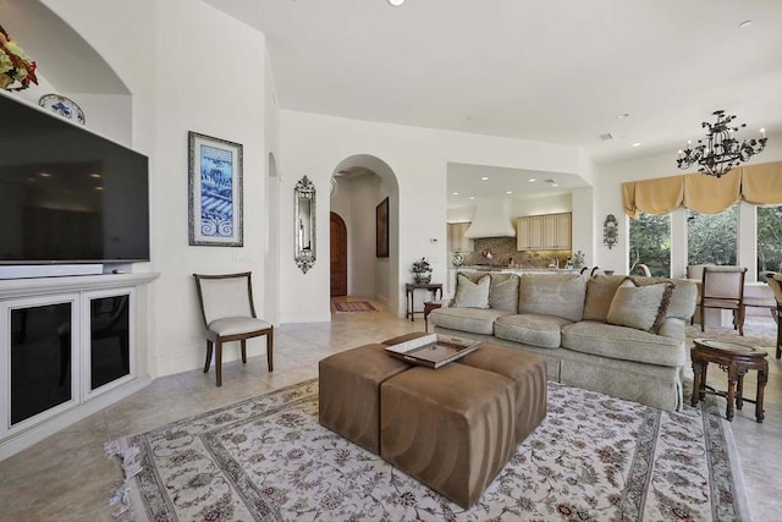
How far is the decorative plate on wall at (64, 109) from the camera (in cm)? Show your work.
Endpoints: (38, 99), (85, 119)
Real size ≈ 36.4 cm
Size in pixels = √((85 − 38)² + (119 − 99)²) = 51 px
Focal length ≈ 330 px
Distance = focal length × real size / size in pixels = 330 × 36.4 / 51 = 235.5 cm
